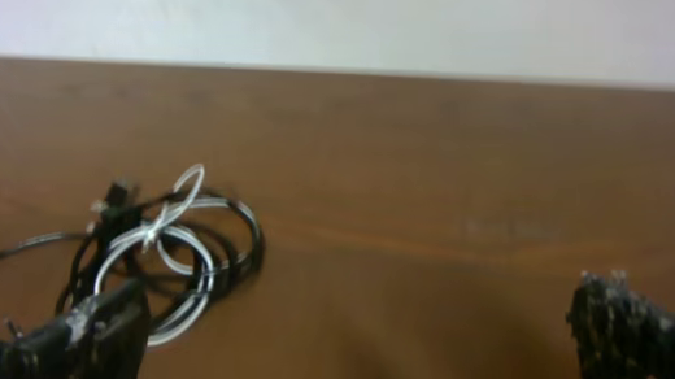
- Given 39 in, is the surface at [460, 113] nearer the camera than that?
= Yes
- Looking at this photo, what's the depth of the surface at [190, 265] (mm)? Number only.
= 324
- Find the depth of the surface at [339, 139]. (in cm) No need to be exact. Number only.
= 46
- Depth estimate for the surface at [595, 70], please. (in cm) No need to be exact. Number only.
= 53
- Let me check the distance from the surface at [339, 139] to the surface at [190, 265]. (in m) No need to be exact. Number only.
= 0.21
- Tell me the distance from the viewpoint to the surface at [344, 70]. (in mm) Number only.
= 600
